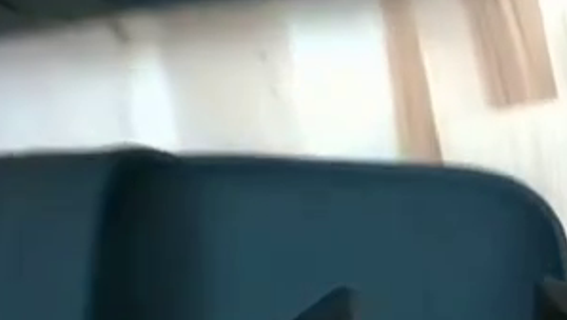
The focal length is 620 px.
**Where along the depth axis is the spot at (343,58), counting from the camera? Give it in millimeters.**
221 millimeters

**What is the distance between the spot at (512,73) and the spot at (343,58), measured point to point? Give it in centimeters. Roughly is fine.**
6 centimeters

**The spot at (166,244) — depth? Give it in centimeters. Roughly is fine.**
18 centimeters

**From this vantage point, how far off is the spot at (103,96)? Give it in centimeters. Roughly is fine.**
23 centimeters

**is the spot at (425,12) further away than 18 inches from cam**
No

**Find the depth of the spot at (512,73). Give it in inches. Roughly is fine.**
8 inches

